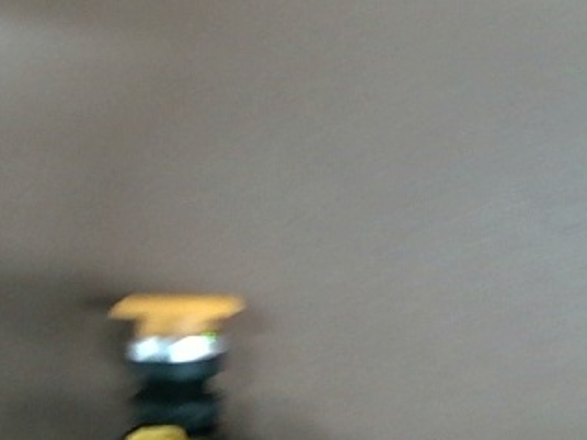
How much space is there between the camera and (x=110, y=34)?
239 mm

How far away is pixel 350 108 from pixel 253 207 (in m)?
0.04

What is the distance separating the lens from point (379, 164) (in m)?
0.23

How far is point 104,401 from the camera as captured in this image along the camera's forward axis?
0.23 metres

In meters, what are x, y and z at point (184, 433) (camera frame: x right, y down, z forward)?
(-0.033, 0.064, 0.216)

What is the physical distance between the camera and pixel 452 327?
22.6cm

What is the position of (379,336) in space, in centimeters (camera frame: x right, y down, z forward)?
(2.6, 3.6, 22.6)

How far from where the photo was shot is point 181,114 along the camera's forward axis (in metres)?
0.23

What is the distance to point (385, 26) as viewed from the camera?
0.23 m

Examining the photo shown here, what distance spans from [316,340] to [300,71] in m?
0.09

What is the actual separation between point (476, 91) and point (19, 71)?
0.15 meters

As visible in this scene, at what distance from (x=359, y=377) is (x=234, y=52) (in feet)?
0.37

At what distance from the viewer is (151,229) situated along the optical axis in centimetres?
23.3

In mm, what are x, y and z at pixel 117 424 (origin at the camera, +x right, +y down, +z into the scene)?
(-56, 66, 229)

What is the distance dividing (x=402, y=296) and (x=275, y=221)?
0.150 ft

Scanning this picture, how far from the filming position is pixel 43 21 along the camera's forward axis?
241 mm

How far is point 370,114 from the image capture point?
23.2cm

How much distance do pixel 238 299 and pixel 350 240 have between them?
40 mm
